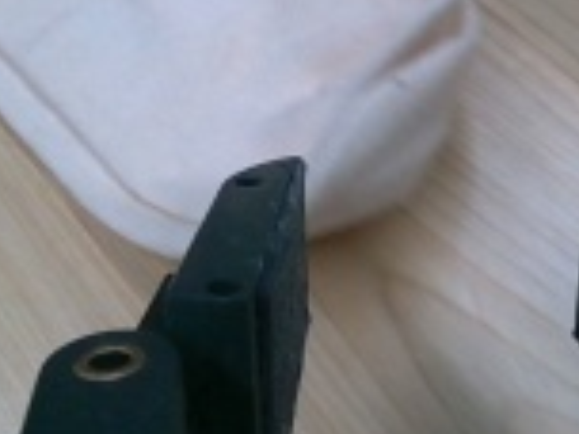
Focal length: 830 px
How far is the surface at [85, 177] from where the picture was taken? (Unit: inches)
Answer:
Close to 6.6 inches.
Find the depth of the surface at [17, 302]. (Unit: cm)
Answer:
Around 16.0 centimetres.
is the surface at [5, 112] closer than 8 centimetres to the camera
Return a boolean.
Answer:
false
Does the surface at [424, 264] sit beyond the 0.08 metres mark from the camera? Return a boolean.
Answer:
true
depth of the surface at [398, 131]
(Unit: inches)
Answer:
Estimated at 5.0 inches.
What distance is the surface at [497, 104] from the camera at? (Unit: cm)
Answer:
16.2 centimetres, roughly.
